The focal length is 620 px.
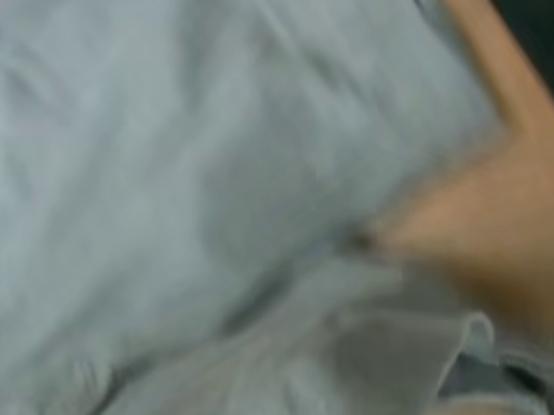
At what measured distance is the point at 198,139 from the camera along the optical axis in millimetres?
387

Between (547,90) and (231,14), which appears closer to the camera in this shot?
(547,90)

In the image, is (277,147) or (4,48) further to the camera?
(4,48)

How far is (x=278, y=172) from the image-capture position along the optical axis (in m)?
0.367

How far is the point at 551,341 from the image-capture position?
0.294 meters

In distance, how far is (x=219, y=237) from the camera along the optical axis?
374 millimetres

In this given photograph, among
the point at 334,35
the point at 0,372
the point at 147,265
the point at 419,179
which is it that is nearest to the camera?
the point at 419,179

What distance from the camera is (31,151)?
1.454 feet

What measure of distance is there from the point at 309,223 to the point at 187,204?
79 mm

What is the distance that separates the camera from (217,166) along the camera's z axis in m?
0.380

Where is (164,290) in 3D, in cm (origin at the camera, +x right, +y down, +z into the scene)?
(-6.6, 5.1, 38.6)

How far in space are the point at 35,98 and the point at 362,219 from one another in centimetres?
24.6

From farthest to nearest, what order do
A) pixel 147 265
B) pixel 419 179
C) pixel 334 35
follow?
pixel 147 265 > pixel 334 35 > pixel 419 179

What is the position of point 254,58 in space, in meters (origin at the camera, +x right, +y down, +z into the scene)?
(-0.012, -0.090, 0.386)

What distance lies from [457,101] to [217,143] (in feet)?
0.471

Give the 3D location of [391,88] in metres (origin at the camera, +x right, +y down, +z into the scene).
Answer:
(0.065, -0.067, 0.346)

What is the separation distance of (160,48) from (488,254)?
0.794 ft

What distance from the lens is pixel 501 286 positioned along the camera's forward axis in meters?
0.310

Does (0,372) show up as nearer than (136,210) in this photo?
No

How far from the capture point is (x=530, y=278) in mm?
304

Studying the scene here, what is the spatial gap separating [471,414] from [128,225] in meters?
0.235

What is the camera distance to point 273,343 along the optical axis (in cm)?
32.2

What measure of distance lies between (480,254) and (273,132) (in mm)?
141
